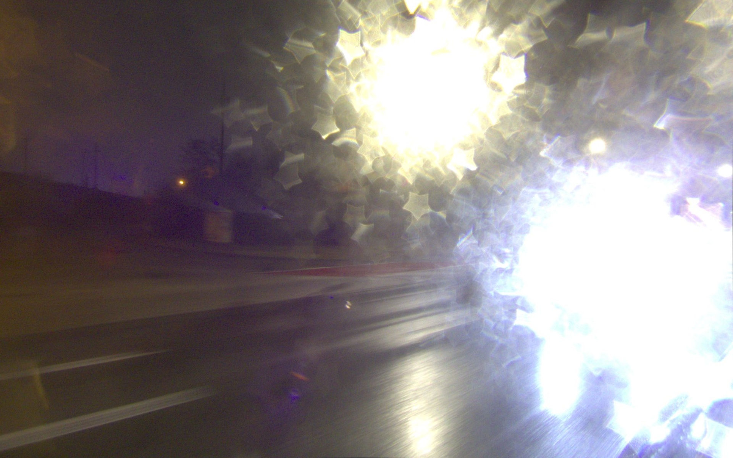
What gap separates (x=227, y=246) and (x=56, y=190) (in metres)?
49.6

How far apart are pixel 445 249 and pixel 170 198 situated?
24947mm

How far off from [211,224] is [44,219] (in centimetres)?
2909

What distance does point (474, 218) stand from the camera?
5155cm

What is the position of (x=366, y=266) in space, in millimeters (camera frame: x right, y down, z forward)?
(191, 1605, 14935)

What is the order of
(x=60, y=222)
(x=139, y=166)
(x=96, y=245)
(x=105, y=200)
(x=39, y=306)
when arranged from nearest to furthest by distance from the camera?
(x=39, y=306) < (x=96, y=245) < (x=139, y=166) < (x=60, y=222) < (x=105, y=200)

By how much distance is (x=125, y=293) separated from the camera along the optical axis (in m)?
8.04

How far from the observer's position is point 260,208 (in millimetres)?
25658

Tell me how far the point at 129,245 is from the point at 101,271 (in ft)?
36.3

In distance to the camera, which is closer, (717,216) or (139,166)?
(139,166)

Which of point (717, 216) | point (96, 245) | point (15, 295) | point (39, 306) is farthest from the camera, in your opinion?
point (717, 216)

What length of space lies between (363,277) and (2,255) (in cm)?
1433

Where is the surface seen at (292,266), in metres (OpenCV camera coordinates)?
(-2.61, 1.54, 14.34)

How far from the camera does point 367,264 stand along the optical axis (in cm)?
1587

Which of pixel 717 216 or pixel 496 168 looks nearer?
pixel 496 168

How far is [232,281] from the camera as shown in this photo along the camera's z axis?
9946 millimetres

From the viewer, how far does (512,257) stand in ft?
64.6

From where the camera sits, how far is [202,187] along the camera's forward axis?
109ft

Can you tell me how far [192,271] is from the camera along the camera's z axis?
11.7m

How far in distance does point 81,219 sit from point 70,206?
2346 mm

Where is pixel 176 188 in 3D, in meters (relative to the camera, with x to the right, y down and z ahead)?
(-17.21, -3.25, 35.19)

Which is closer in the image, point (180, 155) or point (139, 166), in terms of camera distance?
point (139, 166)

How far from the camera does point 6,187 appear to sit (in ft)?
135
